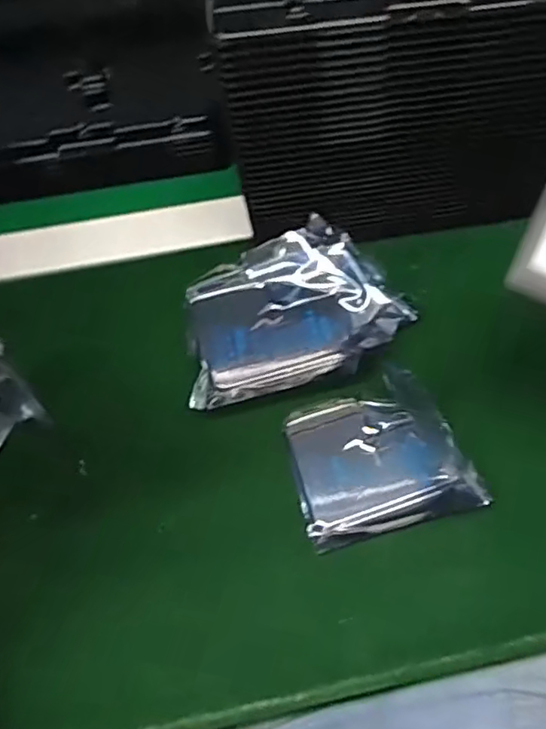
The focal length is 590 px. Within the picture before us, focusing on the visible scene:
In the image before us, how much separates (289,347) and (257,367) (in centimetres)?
2.4

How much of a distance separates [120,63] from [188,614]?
0.41 metres

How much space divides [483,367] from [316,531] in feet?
0.56

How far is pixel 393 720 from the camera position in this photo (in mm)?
512

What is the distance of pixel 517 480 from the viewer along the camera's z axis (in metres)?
0.40

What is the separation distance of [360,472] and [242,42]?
242 millimetres

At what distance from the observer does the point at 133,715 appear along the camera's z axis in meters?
0.35

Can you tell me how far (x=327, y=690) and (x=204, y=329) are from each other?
22.4cm

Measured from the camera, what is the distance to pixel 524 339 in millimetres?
401

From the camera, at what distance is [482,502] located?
0.33 meters

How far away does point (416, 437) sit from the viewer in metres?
0.36

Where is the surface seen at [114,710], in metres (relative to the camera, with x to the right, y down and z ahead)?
(-0.083, 0.193, 0.348)

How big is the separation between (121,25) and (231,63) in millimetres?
257

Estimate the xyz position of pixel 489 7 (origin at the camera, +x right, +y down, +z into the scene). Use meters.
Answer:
(0.111, -0.180, 0.285)

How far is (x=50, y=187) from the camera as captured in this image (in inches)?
19.33

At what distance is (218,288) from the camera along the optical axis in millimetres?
406

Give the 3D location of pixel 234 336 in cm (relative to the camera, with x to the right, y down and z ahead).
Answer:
(-2.0, -1.8, 39.1)

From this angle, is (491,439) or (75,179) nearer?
(491,439)

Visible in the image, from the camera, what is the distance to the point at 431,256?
41.6cm
